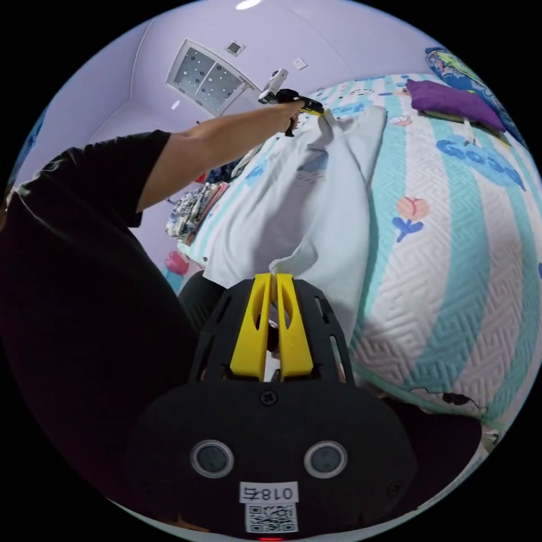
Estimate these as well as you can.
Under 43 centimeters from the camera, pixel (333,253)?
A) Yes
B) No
A
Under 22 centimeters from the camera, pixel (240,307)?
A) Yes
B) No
A
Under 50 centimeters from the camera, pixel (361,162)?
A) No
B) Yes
B
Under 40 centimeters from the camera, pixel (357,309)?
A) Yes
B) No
A
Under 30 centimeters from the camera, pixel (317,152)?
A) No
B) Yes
A
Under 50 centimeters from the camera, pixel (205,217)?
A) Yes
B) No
B
